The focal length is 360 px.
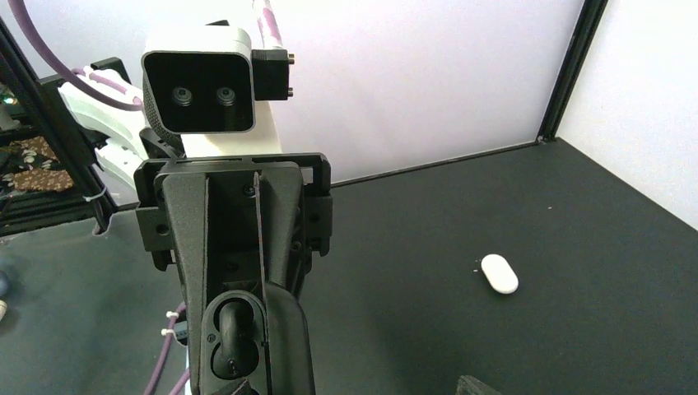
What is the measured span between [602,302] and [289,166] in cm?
54.4

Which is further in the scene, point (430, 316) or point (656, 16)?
point (656, 16)

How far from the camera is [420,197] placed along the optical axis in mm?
697

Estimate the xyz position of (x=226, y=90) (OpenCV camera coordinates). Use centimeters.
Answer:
(-5.1, -4.6, 15.2)

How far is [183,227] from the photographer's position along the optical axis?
0.155 metres

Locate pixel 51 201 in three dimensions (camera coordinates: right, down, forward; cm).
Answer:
(-61.0, 0.5, 73.2)

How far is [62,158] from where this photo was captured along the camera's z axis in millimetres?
587

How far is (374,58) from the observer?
0.645 m

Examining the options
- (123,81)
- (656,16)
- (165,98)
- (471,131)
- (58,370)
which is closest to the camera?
(165,98)

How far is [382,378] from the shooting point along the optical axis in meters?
0.441

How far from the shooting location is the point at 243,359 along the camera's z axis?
0.124m

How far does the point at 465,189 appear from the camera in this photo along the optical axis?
713 mm

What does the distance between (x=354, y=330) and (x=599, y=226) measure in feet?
1.552

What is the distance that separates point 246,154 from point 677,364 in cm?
57.6

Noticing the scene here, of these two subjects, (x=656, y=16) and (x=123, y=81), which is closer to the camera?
(x=123, y=81)

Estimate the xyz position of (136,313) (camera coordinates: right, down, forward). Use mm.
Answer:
(-308, 170, 521)

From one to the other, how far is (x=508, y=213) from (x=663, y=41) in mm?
392

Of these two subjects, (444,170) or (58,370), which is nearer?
(58,370)

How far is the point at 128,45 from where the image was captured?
54.4 cm

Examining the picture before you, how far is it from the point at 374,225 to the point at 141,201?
1.607 feet

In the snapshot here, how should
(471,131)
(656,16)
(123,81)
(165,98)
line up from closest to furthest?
(165,98) → (123,81) → (656,16) → (471,131)

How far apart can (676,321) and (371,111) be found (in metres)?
0.572

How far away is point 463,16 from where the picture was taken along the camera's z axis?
2.134 feet
